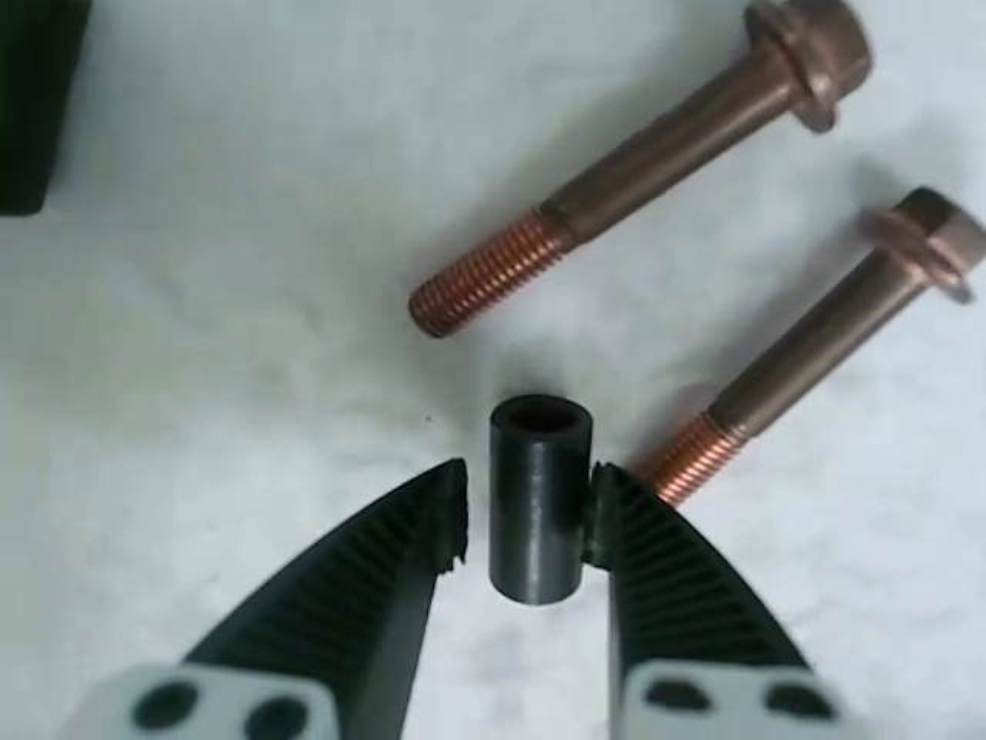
- Could you tell me whether the sleeve at 539,494 would fit into a gap 1.6 inches wide? Write 1 for yes and 0 for no.
= 1
- Depth reading at the sleeve at 539,494? [inches] No need to be exact.
= 5
